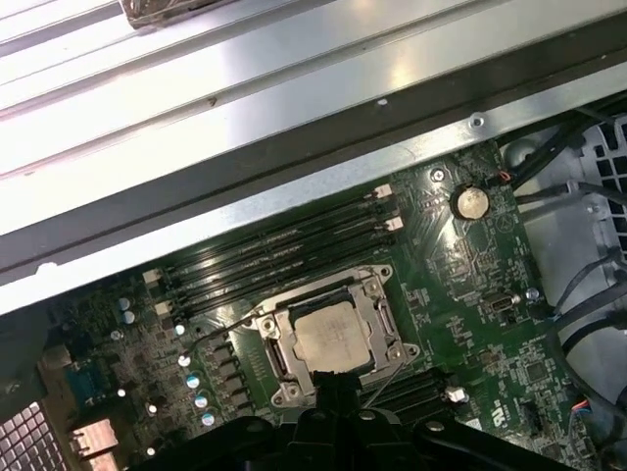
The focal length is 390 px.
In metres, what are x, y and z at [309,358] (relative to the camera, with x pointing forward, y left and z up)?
(0.249, 0.003, -0.076)

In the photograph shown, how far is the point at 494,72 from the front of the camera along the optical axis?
9.8 cm

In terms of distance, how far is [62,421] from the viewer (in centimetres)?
22.5

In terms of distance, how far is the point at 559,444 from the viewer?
26.6 cm

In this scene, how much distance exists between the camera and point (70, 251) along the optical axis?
3.89 inches

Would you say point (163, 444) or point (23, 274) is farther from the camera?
point (163, 444)

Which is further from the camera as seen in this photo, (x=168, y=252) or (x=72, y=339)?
(x=72, y=339)

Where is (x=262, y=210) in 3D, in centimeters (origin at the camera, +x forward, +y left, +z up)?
(10.0, 1.3, 0.8)

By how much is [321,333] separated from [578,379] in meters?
0.17

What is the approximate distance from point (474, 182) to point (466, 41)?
100mm

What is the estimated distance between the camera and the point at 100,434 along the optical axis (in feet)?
0.74

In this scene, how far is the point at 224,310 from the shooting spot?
25.2 centimetres

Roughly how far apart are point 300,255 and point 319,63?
135 millimetres

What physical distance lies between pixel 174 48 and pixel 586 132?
28.7 centimetres

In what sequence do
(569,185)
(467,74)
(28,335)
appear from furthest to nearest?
(569,185) → (28,335) → (467,74)

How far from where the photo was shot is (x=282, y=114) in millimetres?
269

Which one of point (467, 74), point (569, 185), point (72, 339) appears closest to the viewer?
point (467, 74)

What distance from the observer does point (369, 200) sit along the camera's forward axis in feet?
0.82

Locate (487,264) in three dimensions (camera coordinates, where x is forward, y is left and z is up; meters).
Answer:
(0.257, -0.116, -0.016)

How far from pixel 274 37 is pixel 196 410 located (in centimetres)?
25.8

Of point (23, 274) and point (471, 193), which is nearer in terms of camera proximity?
point (23, 274)

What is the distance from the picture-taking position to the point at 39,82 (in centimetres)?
25.8

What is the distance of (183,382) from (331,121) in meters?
0.22
